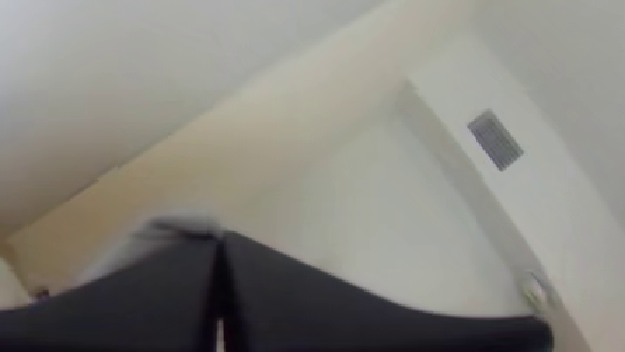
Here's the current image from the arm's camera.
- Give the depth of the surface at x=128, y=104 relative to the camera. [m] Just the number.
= 1.07
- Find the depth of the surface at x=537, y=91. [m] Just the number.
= 1.79
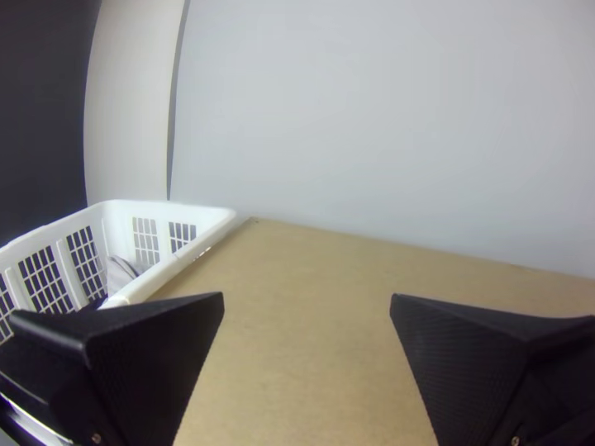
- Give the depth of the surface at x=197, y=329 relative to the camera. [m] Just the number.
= 0.08
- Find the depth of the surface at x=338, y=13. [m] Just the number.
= 0.60
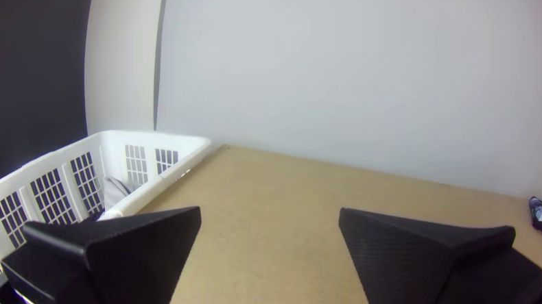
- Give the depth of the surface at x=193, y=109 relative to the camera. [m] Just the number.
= 0.83
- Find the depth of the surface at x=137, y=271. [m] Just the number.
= 0.06
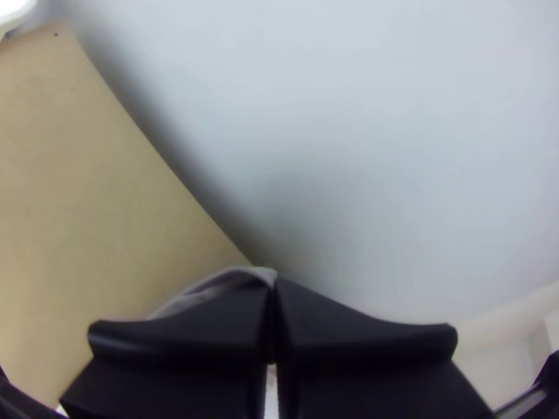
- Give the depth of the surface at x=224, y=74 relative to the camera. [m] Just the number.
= 0.44
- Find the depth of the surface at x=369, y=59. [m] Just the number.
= 0.40
